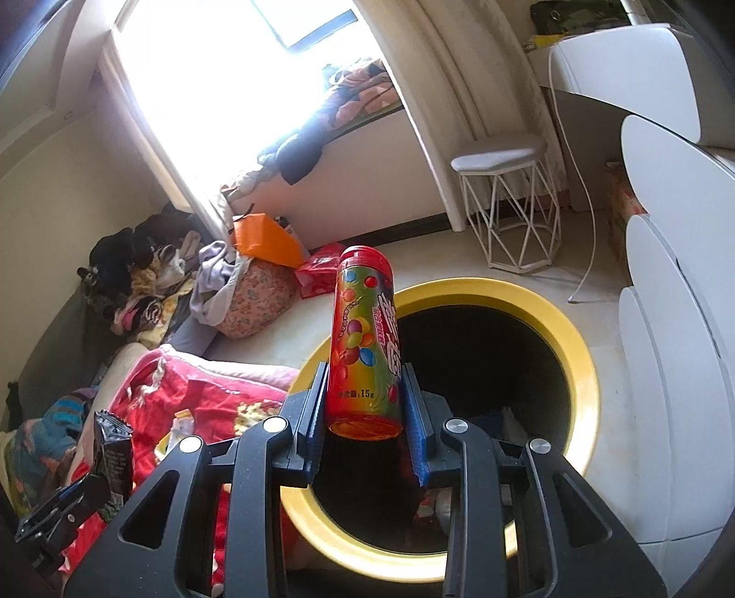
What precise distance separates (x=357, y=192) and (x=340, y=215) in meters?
0.191

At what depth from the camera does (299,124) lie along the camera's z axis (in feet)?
3.780

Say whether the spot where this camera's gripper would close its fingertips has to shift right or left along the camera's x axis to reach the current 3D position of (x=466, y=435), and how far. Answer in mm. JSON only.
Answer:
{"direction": "right", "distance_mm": 28}

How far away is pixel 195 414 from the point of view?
34.0 centimetres

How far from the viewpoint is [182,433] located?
315mm

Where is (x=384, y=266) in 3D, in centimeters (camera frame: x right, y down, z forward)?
(0.9, -1.8, 14.0)

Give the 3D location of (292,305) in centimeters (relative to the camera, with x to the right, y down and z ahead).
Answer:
(-41.3, 1.9, 157.7)

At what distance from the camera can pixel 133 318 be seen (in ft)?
4.431

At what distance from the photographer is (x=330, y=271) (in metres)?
1.446

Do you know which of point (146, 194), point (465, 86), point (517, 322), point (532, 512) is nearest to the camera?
point (532, 512)

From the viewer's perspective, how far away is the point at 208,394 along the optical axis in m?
0.353

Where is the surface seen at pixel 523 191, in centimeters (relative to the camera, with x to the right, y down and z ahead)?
(66.3, -46.1, 98.3)

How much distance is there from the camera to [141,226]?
1.470m

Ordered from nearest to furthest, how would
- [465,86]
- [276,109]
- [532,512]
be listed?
[532,512] → [465,86] → [276,109]

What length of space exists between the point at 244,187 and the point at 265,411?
1.643m

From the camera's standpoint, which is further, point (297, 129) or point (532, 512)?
point (297, 129)

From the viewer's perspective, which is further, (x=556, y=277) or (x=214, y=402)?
(x=556, y=277)

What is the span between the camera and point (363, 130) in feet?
3.668

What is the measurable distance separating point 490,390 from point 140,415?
2.174 feet

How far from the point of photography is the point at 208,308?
4.579ft

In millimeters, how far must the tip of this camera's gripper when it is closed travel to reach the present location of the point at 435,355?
203

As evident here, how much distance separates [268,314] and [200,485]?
154.5 centimetres

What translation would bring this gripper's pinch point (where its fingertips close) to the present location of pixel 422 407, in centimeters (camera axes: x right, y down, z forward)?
(1.7, -0.2, -4.3)

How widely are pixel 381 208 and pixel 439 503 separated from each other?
1358 millimetres

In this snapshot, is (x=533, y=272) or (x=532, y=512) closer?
(x=532, y=512)

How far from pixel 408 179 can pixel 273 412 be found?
4.018 feet

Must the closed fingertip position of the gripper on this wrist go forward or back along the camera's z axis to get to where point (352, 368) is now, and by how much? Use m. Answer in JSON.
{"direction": "back", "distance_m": 0.029}
